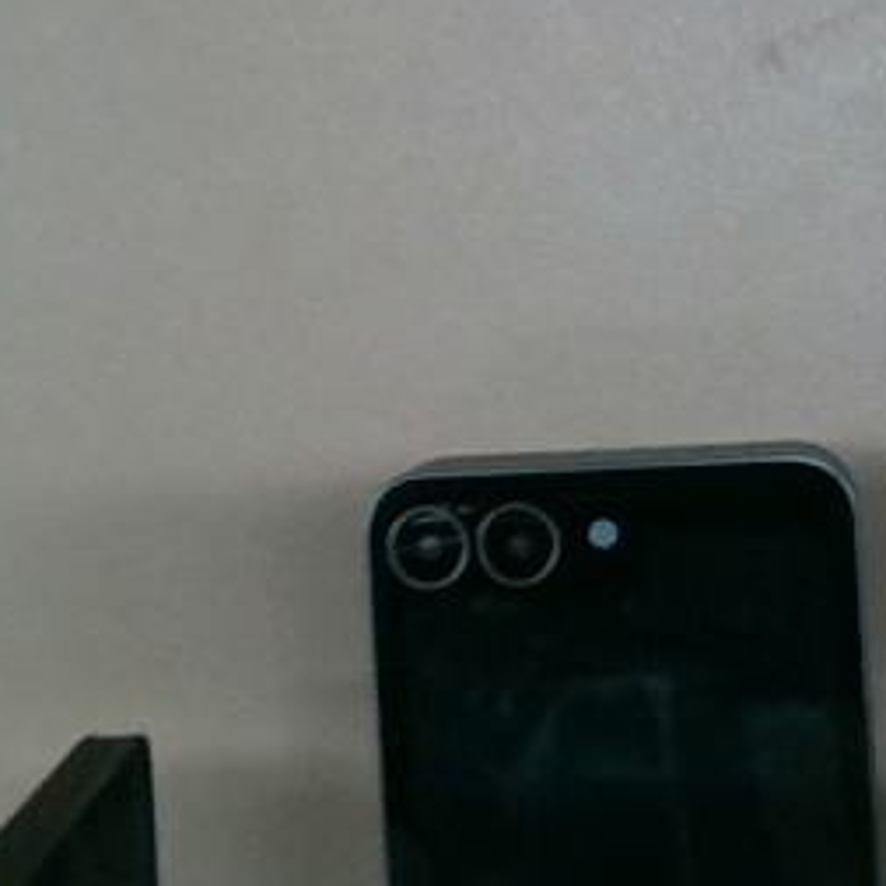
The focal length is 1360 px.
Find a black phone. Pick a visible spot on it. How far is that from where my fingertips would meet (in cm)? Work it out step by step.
Where the fingertips would meet: pixel (556, 770), depth ≈ 16.4 cm
Black phone: pixel (618, 635), depth ≈ 18.3 cm
Ahead = object depth - fingertip depth = 18.3 - 16.4 = 1.9 cm
Right of the fingertips ≈ 0.7 cm
Down from the fingertips ≈ -1.1 cm
Total distance = √(ahead² + right² + down²) = √(1.9² + 0.7² + (-1.1)²) = 2.3 cm
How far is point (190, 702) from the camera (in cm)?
21.1
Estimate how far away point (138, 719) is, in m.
0.21
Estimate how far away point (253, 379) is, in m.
0.21
